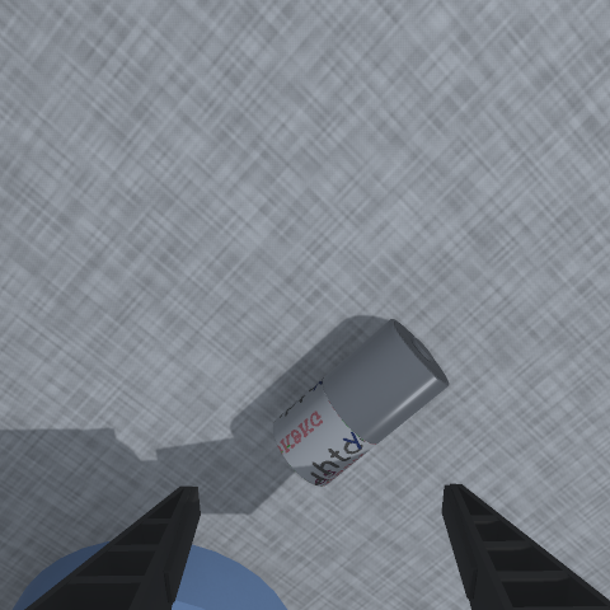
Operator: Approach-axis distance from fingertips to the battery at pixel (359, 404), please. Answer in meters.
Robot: Approx. 0.020 m
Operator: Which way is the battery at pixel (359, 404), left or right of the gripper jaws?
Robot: Right
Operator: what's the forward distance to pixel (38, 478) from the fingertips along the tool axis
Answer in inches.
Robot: Approx. 1.7 in
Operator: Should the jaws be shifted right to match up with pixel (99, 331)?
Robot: No
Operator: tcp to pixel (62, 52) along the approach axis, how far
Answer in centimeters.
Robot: Approx. 4.7 cm
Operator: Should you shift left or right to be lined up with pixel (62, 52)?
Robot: Left
